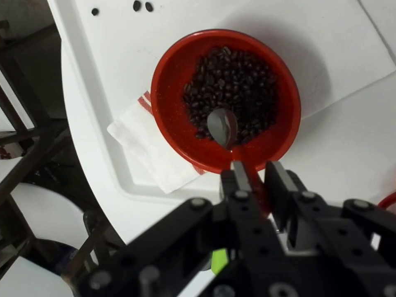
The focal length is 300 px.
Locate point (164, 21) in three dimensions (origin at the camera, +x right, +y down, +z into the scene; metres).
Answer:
(-0.039, -0.147, 0.352)

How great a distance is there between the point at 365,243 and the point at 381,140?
0.907 ft

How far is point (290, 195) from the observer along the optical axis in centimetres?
12.9

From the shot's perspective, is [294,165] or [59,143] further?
[59,143]

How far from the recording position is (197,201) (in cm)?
12.1

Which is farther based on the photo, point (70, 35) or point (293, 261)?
point (70, 35)

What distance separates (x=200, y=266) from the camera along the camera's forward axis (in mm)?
122

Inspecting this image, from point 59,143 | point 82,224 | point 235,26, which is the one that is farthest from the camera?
point 59,143

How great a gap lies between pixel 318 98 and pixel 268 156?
0.080 metres

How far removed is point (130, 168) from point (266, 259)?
42.7 centimetres

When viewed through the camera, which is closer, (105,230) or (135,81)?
(135,81)

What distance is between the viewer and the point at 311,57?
1.002 ft

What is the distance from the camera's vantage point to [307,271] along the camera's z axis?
8.9cm

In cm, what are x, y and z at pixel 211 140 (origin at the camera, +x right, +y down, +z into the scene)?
(1.7, -1.0, 37.6)

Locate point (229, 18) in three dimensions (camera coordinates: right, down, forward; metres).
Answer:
(0.034, -0.137, 0.319)

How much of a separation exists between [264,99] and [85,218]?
1.137 metres

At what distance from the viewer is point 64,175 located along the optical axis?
1806mm

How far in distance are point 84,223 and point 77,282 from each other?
0.853 feet

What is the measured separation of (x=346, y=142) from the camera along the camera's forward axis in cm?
33.9

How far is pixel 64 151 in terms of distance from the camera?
1.745 metres

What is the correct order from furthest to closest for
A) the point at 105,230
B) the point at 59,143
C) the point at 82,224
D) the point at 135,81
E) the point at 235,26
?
1. the point at 59,143
2. the point at 82,224
3. the point at 105,230
4. the point at 135,81
5. the point at 235,26

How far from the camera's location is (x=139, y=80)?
15.93 inches

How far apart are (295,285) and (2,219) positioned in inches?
60.42
